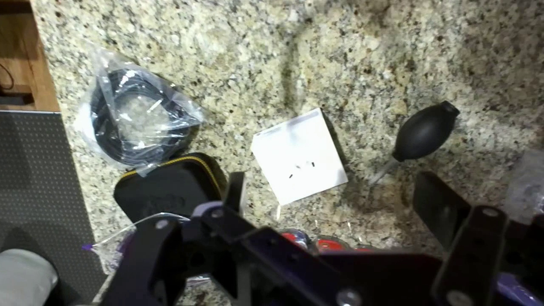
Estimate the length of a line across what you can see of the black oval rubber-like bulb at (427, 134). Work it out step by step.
Real size ≈ 5.0 cm
Edges: (410, 117), (439, 146)
Size in the image = √((439 - 410)² + (146 - 117)²) = 41 px
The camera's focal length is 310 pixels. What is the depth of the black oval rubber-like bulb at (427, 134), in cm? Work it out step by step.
Depth = focal length · real size / size in the image = 310 · 5.0 / 41 = 37.8 cm
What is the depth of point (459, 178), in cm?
46.5
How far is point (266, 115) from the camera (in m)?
0.432
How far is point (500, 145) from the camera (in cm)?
44.1
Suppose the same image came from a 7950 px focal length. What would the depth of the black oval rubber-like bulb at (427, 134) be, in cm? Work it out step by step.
Depth = focal length · real size / size in the image = 7950 · 5.0 / 41 = 969.5 cm
